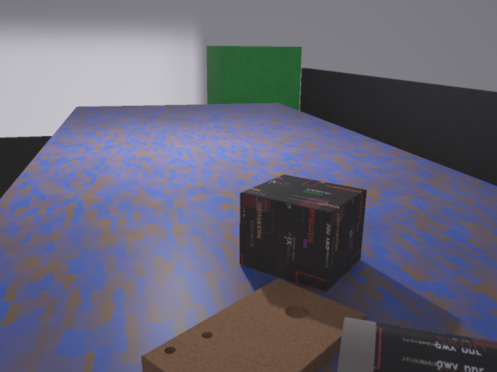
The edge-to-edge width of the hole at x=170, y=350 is 0.7 centimetres.
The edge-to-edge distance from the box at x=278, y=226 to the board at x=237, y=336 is 1.8 centimetres.
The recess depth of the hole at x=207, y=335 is 0.3 centimetres.
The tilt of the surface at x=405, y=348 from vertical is 76 deg.
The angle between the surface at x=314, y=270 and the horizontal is 90 deg.
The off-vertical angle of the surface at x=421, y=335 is 79 deg.
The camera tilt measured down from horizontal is 17 deg.
